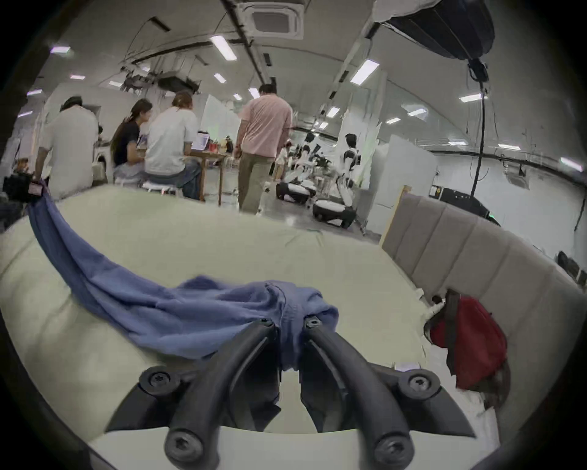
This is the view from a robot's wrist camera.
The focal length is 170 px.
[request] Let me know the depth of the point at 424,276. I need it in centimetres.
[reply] Approximately 51.3 centimetres.
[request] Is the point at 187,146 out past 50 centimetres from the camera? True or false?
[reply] True.
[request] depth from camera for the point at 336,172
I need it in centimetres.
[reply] The camera is 248.4 centimetres from the point at 336,172.
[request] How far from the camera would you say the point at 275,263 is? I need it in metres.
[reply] 0.512 metres or so.
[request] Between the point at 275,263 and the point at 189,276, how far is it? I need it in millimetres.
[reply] roughly 249 millimetres
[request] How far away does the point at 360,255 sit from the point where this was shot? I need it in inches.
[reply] 28.0 inches.
